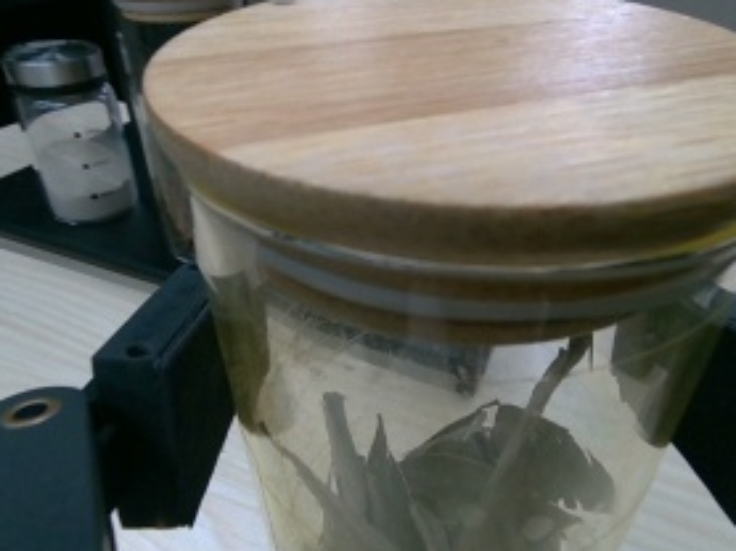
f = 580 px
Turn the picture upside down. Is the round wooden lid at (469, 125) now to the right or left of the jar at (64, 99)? left
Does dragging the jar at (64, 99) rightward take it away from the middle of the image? no
